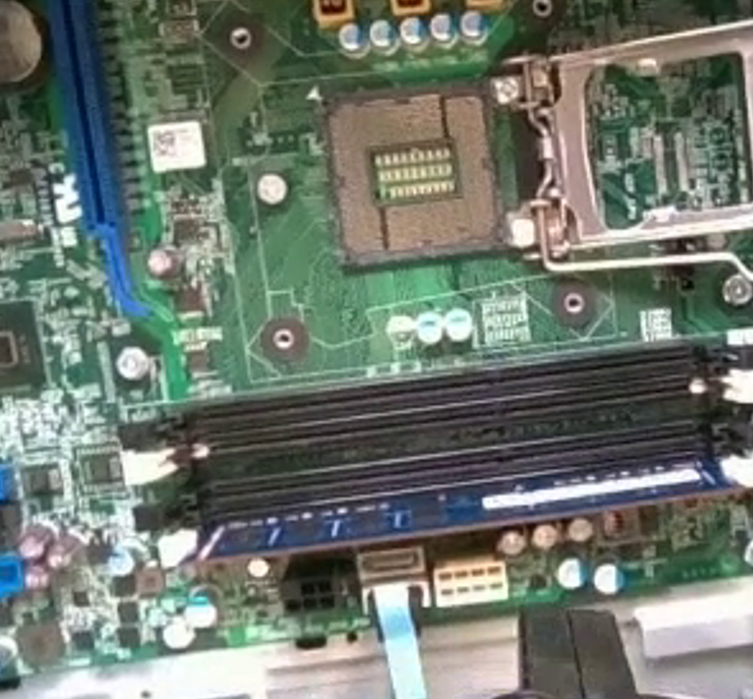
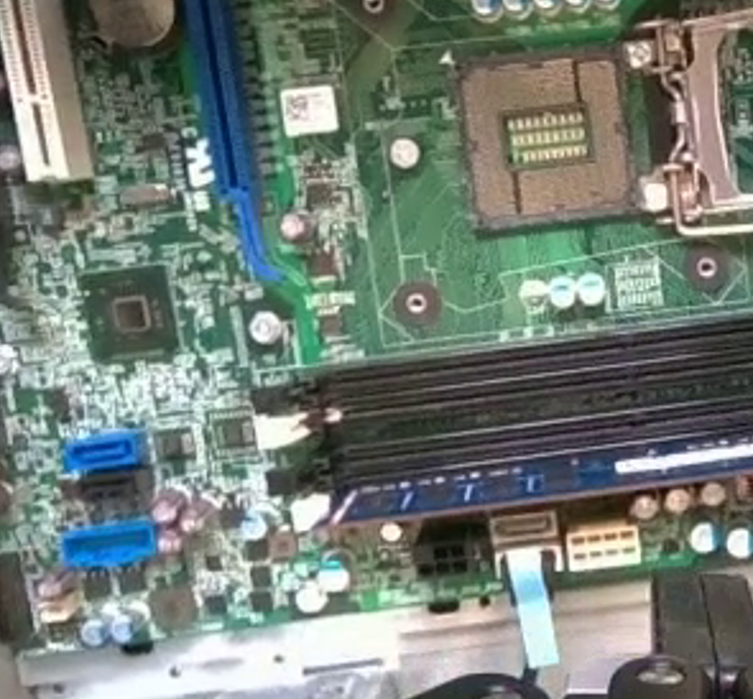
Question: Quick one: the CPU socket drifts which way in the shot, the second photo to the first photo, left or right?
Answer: left

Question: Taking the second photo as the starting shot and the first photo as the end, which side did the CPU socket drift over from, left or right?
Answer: right

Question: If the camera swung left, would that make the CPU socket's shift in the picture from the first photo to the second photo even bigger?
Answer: yes

